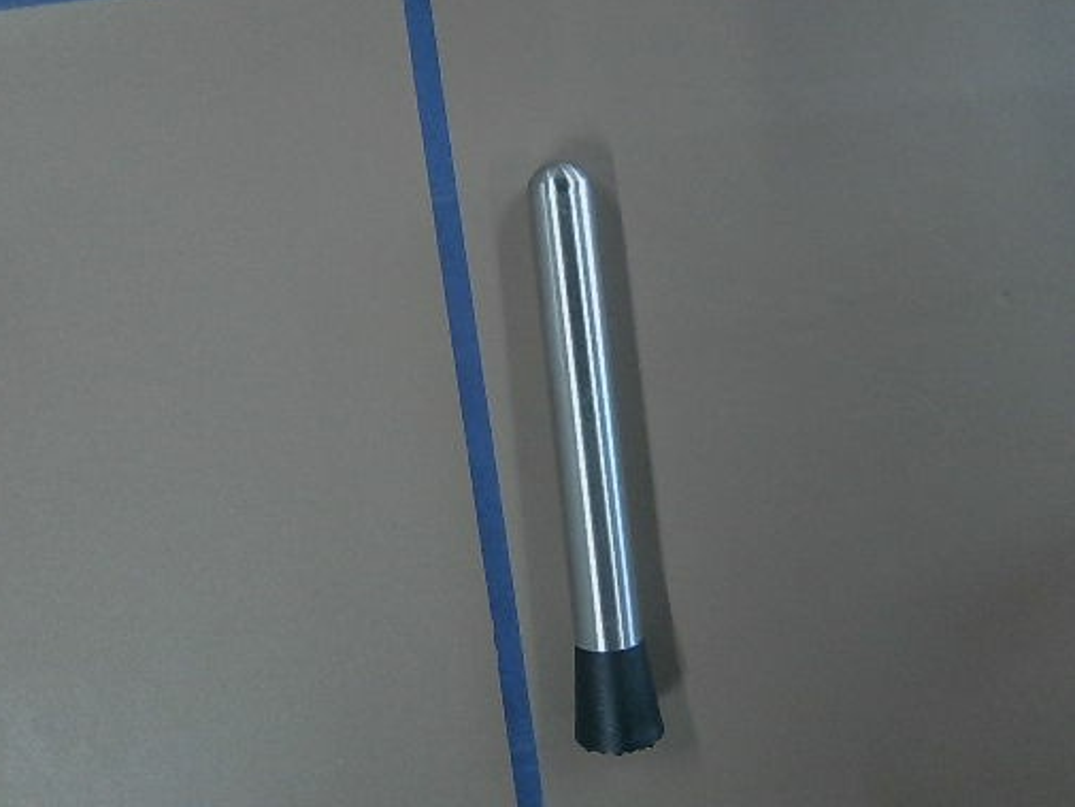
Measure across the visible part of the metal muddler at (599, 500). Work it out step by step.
True size: about 20.9 cm
Edges: (571, 165), (621, 753)
Apparent size = sqrt((621 - 571)^2 + (753 - 165)^2) = 590 px
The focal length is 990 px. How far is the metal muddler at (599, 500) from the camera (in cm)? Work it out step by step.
Distance = focal length * true size / apparent size = 990 * 20.9 / 590 = 35.1 cm
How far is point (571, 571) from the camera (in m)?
0.361
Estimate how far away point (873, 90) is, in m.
0.375
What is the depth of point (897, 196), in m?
0.376
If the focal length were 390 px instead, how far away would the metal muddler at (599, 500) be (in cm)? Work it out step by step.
Distance = focal length * true size / apparent size = 390 * 20.9 / 590 = 13.8 cm
